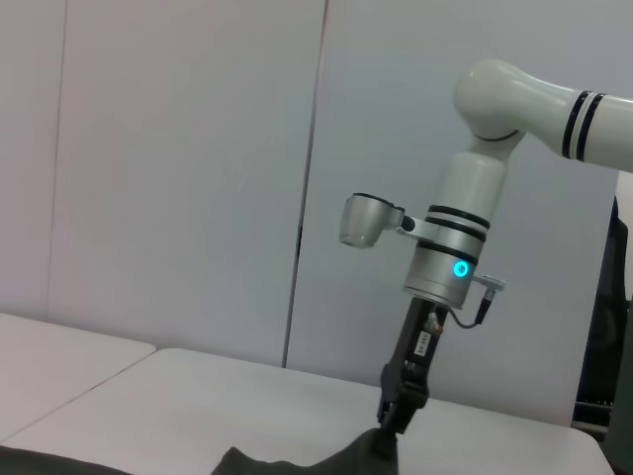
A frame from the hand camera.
camera-to-spot at x=620, y=262 distance ... 215.0 cm
the spot at x=421, y=353 depth value ... 49.6 cm
farther from lens, the spot at x=205, y=27 or the spot at x=31, y=413 ... The spot at x=205, y=27
nearer to lens (the spot at x=392, y=107 / the spot at x=19, y=189) ... The spot at x=392, y=107
the spot at x=135, y=165 z distance from camera ... 86.2 cm
